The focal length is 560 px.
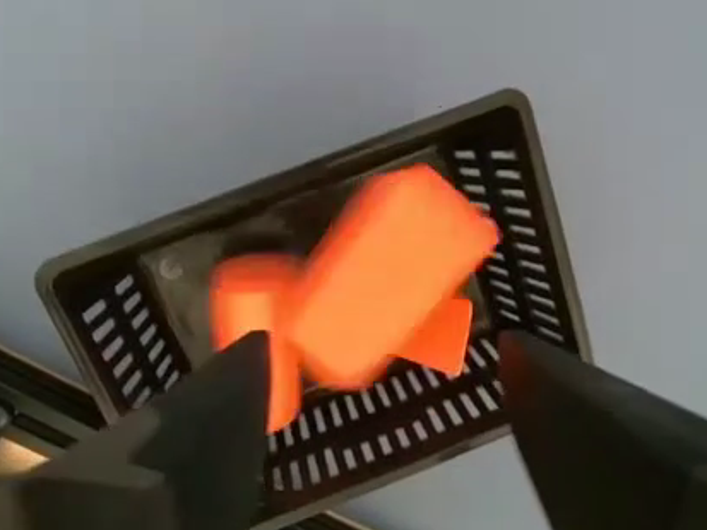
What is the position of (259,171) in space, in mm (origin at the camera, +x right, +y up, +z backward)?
(-36, 36, -211)

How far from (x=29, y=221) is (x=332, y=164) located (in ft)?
0.39

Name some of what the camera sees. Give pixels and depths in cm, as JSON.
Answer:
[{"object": "black tray", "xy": [536, 252], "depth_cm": 19.2}, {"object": "falling pink block", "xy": [382, 277], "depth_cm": 16.3}]

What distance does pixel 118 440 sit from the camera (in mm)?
62

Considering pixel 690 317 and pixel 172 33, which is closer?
pixel 172 33

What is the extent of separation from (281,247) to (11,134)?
0.10 metres

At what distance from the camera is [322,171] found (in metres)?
0.17

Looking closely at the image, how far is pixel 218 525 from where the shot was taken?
7.1 centimetres

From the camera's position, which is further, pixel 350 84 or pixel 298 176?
pixel 350 84

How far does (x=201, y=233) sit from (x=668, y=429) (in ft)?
0.58

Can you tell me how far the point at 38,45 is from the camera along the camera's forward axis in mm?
184

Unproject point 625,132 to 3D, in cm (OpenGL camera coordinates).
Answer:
(11.5, 5.6, -23.6)

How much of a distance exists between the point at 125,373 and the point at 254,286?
51 millimetres

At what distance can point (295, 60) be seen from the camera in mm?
202

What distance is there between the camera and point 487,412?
0.21 meters

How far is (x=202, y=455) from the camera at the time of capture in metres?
0.06

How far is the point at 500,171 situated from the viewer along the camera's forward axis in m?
0.19

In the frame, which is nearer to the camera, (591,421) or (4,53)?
(591,421)
